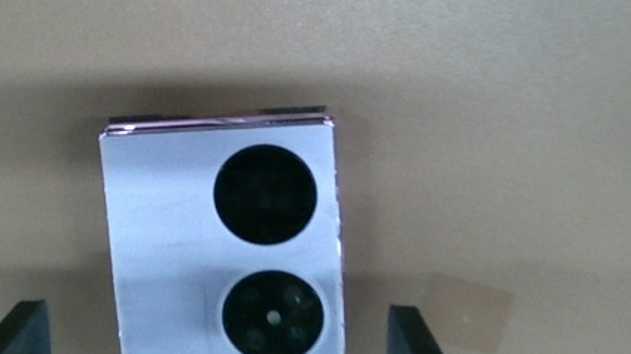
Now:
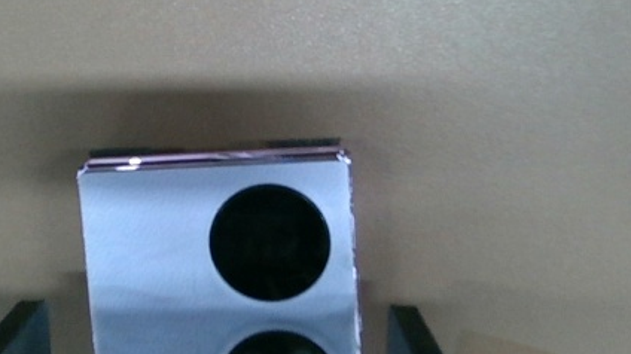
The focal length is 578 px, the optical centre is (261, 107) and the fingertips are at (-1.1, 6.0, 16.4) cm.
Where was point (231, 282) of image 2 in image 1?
[232, 228]
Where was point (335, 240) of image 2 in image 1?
[321, 192]
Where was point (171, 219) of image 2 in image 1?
[181, 175]
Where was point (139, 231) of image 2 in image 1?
[153, 185]
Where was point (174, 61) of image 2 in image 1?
[182, 40]
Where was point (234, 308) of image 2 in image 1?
[235, 251]
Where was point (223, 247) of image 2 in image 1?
[226, 199]
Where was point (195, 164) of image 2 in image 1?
[201, 128]
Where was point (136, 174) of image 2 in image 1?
[150, 136]
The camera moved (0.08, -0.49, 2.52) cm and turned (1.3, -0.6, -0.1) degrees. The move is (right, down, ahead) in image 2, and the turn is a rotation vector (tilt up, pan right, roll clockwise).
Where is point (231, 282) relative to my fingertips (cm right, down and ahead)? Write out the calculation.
Same point in image 1: (232, 228)
Lens distortion: small
With the camera's turn undone = (232, 228) rotated by (-1.3, 0.6, 0.1) degrees = (238, 242)
Disparity in y = 242 − 282 = -40 px
Pixels from centre = 242 − 107 = 135 px
Depth = (focal length × move down − pixels from centre × move ahead) / disparity = (578 × (-0.49) − 135 × 2.52) / (-40) = (-283.22 − 340.2) / (-40) = -623.42 / (-40) = 15.6 cm
Right of the camera = (x − centre x) × depth / focal length = (231 − 261) × 15.6 / 578 = -0.8 cm
Down from the camera = (y − centre y) × depth / focal length = (282 − 107) × 15.6 / 578 = 4.7 cm
Offset = (right, down, depth) − fingertips = (-0.8, 4.7, 15.6) − (-1.1, 6.0, 16.4) = (0.3, -1.3, -0.8) cm
If I closed now, would that point be between the fingertips? maybe
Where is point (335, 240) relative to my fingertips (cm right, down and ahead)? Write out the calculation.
Same point in image 1: (321, 192)
Lens distortion: small
With the camera's turn undone = (321, 192) rotated by (-1.3, 0.6, 0.1) degrees = (327, 206)
Disparity in y = 206 − 240 = -34 px
Pixels from centre = 206 − 107 = 99 px
Depth = (focal length × move down − pixels from centre × move ahead) / disparity = (578 × (-0.49) − 99 × 2.52) / (-34) = (-283.22 − 249.48) / (-34) = -532.7 / (-34) = 15.7 cm
Right of the camera = (x − centre x) × depth / focal length = (335 − 261) × 15.7 / 578 = 2.0 cm
Down from the camera = (y − centre y) × depth / focal length = (240 − 107) × 15.7 / 578 = 3.6 cm
Offset = (right, down, depth) − fingertips = (2.0, 3.6, 15.7) − (-1.1, 6.0, 16.4) = (3.1, -2.4, -0.7) cm
If I closed now, would that point be between the fingertips? no
